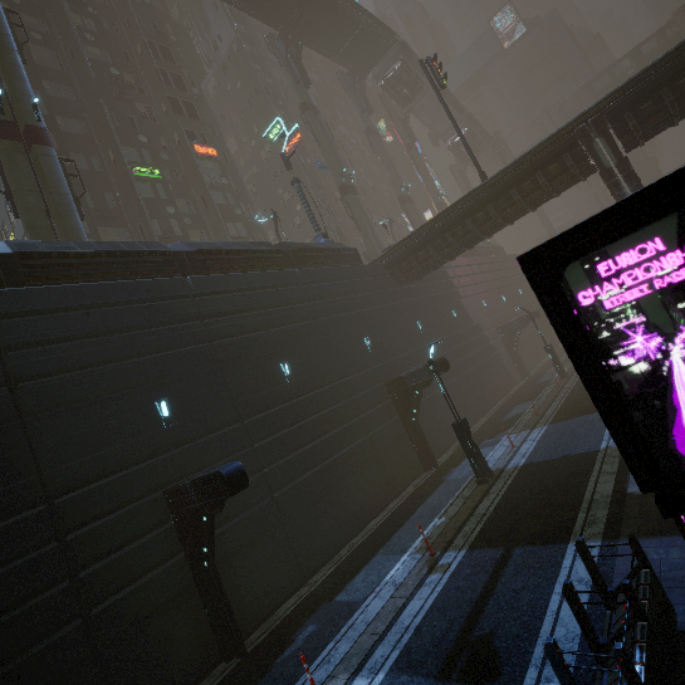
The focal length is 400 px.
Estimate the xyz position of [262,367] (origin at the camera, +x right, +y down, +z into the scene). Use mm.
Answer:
(-3299, 1001, 16481)

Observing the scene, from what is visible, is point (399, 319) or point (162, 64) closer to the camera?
point (399, 319)

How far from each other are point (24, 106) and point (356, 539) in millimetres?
24097

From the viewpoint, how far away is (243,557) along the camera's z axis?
43.0 ft

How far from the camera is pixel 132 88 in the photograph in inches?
1281

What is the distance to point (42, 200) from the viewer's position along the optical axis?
1706 cm

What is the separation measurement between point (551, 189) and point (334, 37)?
108 ft

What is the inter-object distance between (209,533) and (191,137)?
32.4 meters

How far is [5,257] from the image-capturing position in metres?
11.9

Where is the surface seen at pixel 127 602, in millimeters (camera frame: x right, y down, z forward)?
(-5495, 6625, 10479)

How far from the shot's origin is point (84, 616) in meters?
10.2

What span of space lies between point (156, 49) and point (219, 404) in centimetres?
3591

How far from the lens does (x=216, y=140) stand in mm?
36994

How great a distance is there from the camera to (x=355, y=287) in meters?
22.9

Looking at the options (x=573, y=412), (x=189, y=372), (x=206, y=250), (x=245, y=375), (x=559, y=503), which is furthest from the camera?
(x=573, y=412)

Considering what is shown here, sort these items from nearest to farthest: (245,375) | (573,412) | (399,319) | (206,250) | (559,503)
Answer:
(559,503)
(245,375)
(206,250)
(573,412)
(399,319)

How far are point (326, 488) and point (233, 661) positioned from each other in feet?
20.7

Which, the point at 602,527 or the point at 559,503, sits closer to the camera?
the point at 602,527

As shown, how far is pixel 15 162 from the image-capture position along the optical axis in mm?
16891

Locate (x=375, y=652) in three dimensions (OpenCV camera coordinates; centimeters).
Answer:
(71, 678, 906)

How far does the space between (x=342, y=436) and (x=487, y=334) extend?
20.0 m

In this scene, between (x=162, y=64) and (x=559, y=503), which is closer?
(x=559, y=503)

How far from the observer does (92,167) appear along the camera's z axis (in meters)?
27.2
